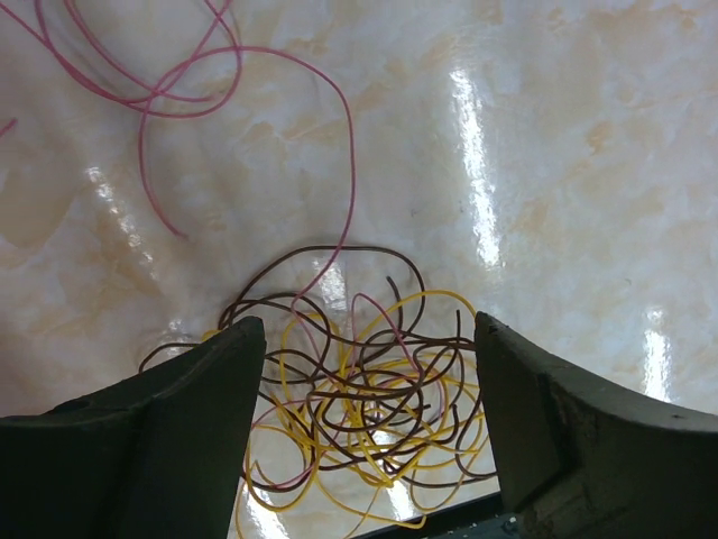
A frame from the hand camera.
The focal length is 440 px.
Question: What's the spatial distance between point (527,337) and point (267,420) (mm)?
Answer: 150

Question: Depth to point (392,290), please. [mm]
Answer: 221

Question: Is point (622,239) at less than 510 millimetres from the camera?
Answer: Yes

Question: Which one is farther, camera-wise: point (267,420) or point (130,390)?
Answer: point (267,420)

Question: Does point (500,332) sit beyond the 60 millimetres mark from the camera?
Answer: Yes

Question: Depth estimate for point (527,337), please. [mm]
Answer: 244

